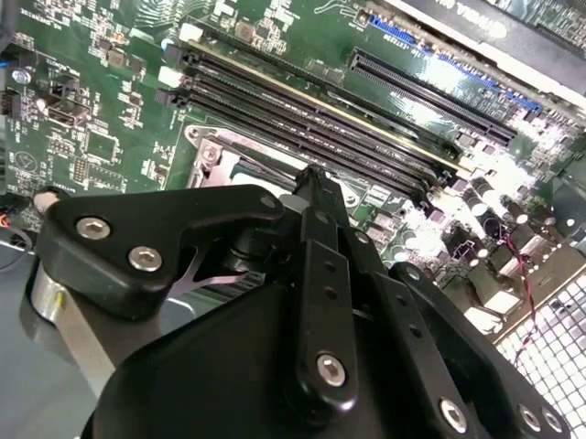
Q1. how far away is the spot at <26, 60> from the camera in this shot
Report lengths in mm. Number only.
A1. 175

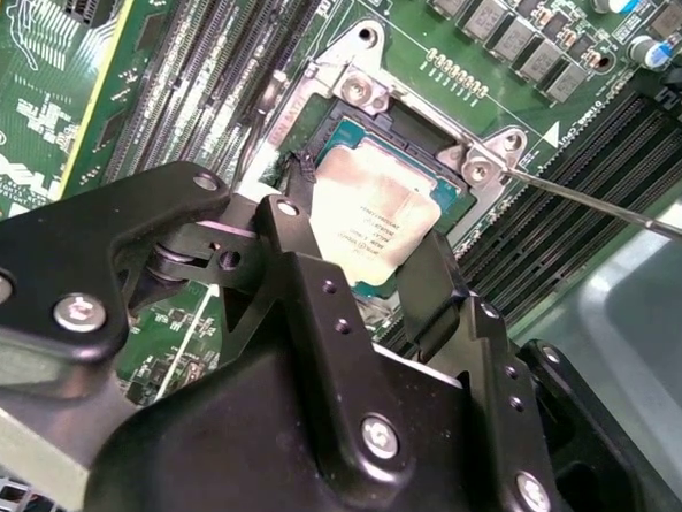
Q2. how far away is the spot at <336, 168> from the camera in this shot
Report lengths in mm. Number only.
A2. 141

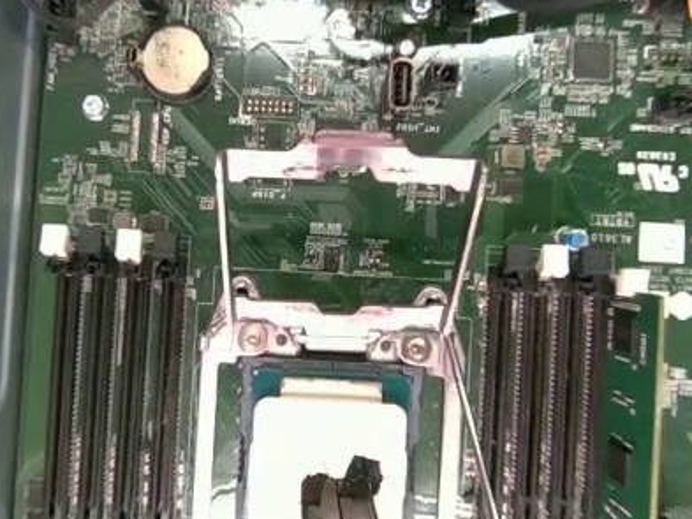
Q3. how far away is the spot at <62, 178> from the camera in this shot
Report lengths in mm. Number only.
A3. 202

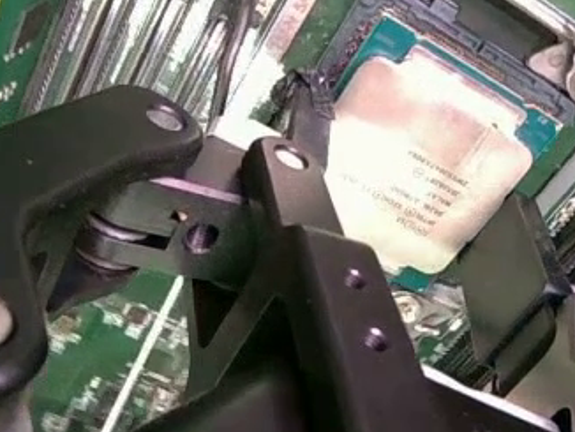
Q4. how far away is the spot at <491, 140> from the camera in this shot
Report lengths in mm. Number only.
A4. 140

